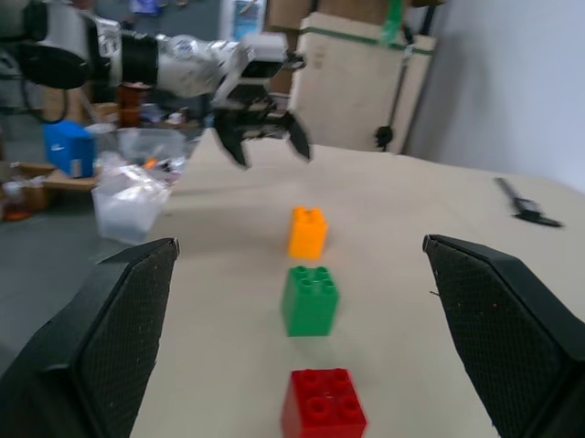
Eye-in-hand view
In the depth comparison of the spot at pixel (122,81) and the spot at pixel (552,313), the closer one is the spot at pixel (552,313).
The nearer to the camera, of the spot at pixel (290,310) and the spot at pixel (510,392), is the spot at pixel (510,392).
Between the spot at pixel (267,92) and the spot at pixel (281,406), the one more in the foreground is the spot at pixel (281,406).
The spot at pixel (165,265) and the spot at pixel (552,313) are 8.4 cm apart.
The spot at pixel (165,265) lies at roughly 9.3 cm from the camera.
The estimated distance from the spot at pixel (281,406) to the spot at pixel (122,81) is 33.2 cm.
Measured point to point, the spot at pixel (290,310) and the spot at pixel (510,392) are 18.9 cm apart.
